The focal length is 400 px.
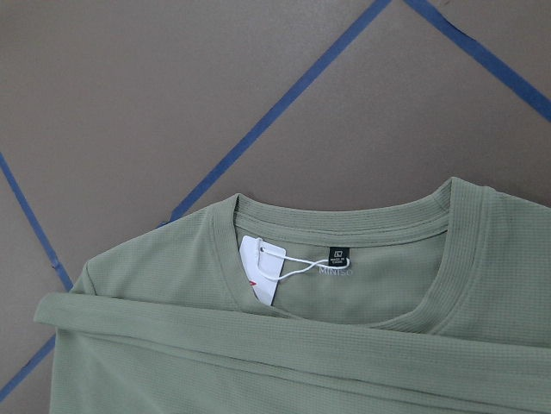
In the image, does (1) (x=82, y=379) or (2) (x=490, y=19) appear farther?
(1) (x=82, y=379)

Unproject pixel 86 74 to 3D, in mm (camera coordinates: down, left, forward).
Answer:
(-136, 197, 413)

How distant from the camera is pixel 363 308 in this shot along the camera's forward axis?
0.28 meters

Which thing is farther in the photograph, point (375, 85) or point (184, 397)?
point (184, 397)

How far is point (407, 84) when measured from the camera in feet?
0.94

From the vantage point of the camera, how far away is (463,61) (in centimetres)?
27.3

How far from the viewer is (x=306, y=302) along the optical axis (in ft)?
0.98

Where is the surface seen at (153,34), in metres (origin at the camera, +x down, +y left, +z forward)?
(-0.164, 0.118, 0.383)

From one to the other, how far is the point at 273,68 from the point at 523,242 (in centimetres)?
22.3

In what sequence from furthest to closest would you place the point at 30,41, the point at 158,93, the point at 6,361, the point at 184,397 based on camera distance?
1. the point at 30,41
2. the point at 6,361
3. the point at 158,93
4. the point at 184,397

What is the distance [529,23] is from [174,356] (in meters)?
0.36

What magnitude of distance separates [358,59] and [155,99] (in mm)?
190

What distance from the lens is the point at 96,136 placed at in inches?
15.62

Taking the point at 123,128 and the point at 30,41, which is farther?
the point at 30,41

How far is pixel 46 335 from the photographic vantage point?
39.8 cm

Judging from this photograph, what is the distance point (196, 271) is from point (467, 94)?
24.5 cm

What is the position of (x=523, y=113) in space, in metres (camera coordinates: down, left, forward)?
(-0.059, -0.159, 0.256)

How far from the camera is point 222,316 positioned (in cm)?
32.0

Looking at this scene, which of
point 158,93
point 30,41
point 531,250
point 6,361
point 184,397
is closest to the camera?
point 531,250

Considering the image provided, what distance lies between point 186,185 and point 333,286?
15.5 centimetres

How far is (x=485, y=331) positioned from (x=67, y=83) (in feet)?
1.46

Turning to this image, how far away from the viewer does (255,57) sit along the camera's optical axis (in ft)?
1.11

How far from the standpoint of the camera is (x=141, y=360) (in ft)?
1.14
